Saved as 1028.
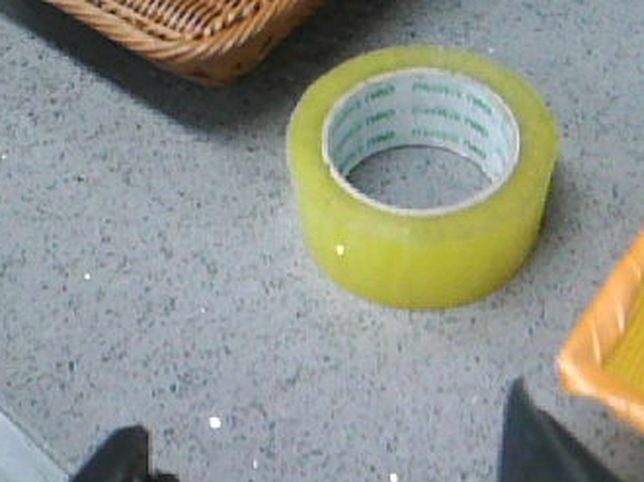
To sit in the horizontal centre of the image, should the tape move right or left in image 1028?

left

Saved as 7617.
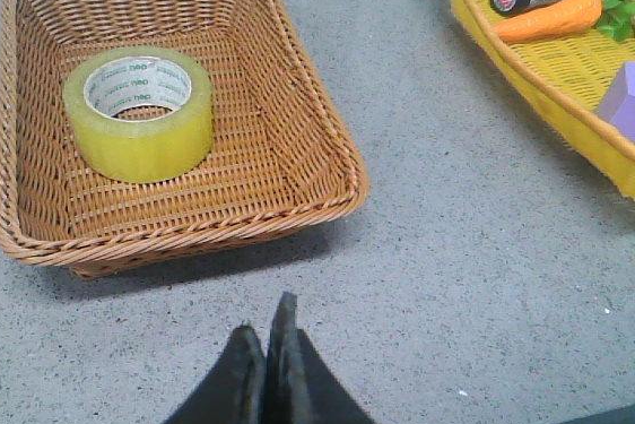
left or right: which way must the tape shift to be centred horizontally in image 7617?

right

